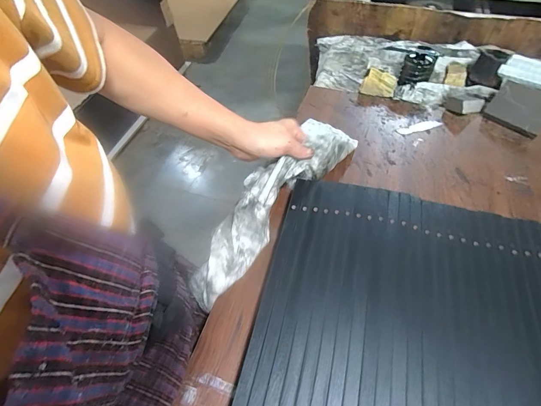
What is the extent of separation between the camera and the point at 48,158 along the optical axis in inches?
7.32

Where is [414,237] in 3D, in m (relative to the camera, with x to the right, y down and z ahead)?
(0.196, 0.046, 0.439)

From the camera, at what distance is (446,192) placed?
53.5cm

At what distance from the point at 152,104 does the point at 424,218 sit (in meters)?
0.39

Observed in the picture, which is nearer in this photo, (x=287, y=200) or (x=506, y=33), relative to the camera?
(x=287, y=200)

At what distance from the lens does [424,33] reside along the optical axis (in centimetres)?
78.0

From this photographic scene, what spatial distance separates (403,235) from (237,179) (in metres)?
1.45

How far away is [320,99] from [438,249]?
404 millimetres

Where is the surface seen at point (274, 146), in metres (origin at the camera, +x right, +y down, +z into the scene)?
(0.006, -0.078, 0.445)

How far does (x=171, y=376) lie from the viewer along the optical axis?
335mm

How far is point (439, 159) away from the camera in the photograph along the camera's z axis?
0.58 m

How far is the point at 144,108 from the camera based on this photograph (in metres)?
0.41

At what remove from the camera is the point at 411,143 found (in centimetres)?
60.1

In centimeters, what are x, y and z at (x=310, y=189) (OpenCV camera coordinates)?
(6.2, -2.1, 49.4)

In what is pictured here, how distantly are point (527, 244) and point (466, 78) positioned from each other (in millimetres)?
438

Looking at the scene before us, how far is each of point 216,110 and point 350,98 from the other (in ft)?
1.22

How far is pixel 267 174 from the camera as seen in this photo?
48.9 cm

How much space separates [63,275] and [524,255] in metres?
0.50

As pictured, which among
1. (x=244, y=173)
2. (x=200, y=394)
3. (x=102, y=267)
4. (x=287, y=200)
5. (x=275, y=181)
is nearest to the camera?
(x=102, y=267)

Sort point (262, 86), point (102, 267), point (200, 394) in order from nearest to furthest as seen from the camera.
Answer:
point (102, 267), point (200, 394), point (262, 86)

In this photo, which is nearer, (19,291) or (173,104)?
(19,291)

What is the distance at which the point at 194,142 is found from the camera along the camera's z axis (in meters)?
2.04

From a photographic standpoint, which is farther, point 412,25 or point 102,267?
point 412,25
